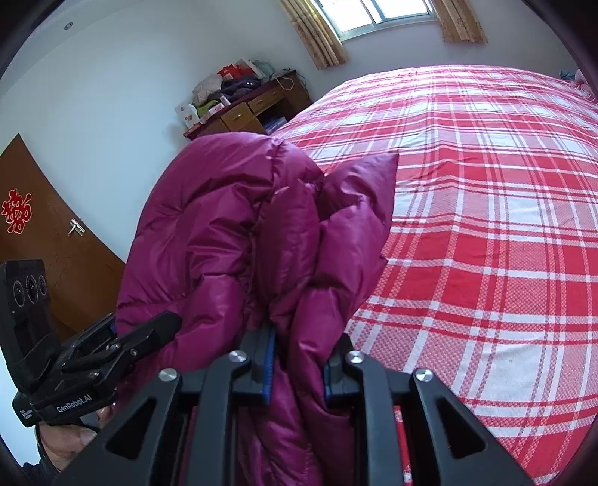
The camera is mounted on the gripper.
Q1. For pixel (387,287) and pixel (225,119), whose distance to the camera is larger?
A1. pixel (225,119)

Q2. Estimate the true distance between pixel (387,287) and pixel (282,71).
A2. 2.46 m

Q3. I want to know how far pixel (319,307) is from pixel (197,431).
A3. 0.06 m

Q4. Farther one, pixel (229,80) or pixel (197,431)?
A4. pixel (229,80)

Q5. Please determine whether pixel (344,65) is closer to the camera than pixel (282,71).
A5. yes

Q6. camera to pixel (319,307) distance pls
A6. 0.09 m

